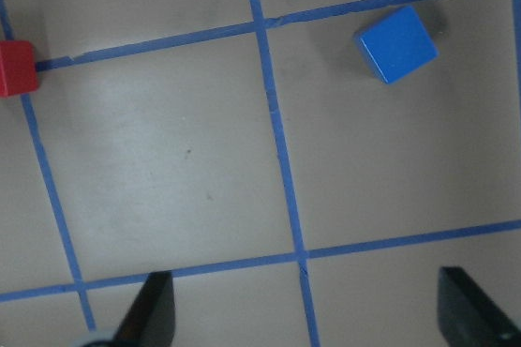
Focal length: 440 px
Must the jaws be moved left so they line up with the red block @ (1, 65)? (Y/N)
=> Y
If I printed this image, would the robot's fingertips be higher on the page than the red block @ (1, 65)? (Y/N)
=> N.
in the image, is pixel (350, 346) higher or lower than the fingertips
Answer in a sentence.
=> Pixel (350, 346) is lower in the image.
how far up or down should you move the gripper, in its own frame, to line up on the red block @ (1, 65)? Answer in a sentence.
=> The up/down move of the end effector in its own frame that lines it up with the red block @ (1, 65) is 82 mm up.
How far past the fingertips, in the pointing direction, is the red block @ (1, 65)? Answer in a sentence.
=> The along-axis distance from the fingertips to the red block @ (1, 65) works out to 231 mm.
